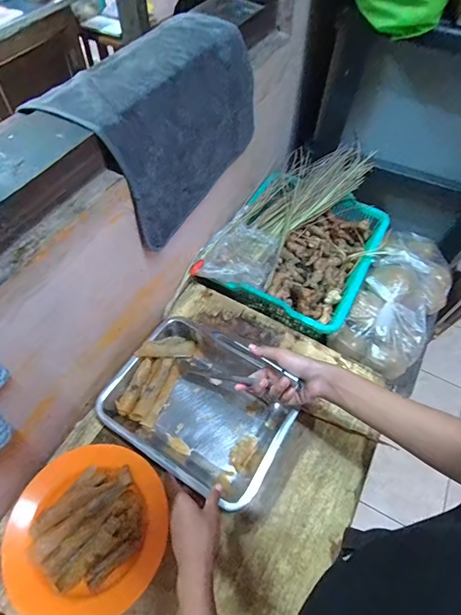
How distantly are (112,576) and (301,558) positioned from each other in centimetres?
25.4

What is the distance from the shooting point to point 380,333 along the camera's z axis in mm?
660

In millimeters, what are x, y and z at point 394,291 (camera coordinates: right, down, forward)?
(324, -31, 710)

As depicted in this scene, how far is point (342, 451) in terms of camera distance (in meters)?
0.578

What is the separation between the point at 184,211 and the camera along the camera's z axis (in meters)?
0.582

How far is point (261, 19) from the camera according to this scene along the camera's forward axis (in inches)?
24.87

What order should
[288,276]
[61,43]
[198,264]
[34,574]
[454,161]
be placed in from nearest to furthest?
[34,574]
[198,264]
[288,276]
[454,161]
[61,43]

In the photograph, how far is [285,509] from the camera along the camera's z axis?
1.740ft

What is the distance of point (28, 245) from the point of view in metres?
0.368

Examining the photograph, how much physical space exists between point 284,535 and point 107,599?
24.5 cm

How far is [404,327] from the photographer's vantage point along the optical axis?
0.696 m

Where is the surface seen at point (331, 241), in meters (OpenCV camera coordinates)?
(0.236, -0.154, 0.839)

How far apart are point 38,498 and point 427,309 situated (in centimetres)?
77.0

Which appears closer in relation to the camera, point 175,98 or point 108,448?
point 175,98

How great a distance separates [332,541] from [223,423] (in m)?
0.231

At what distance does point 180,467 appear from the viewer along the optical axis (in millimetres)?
533

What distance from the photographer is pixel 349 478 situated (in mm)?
558

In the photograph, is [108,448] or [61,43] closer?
[108,448]

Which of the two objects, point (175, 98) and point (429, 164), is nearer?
point (175, 98)

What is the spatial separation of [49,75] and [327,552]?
1.747 m

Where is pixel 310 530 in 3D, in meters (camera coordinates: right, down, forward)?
(0.116, 0.324, 0.518)

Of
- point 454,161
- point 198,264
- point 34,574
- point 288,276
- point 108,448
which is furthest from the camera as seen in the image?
point 454,161

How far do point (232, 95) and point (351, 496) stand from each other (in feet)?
2.110
